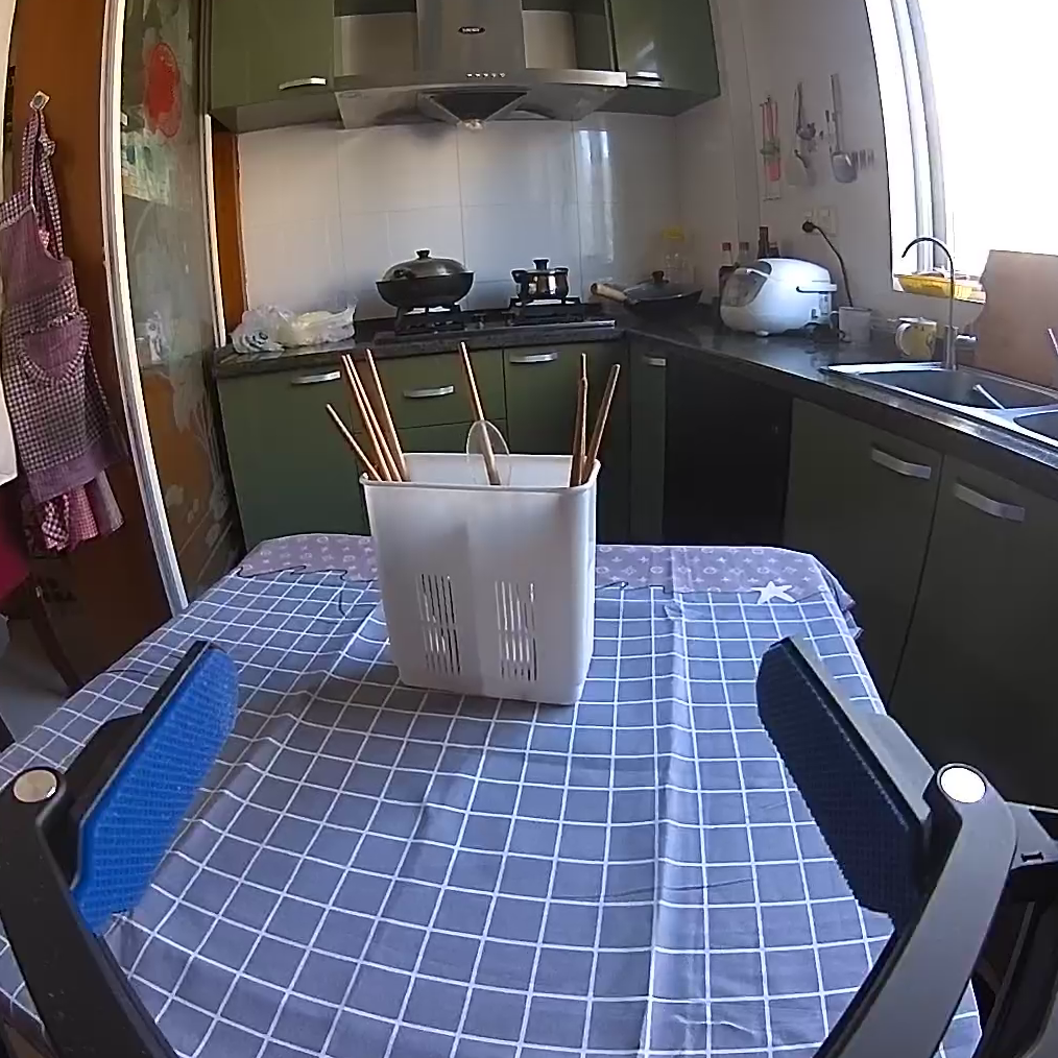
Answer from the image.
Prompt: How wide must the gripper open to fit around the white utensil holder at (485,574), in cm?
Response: 13.7 centimetres

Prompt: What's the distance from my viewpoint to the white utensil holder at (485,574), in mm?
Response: 388 millimetres

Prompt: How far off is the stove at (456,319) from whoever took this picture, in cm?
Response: 209.3 centimetres

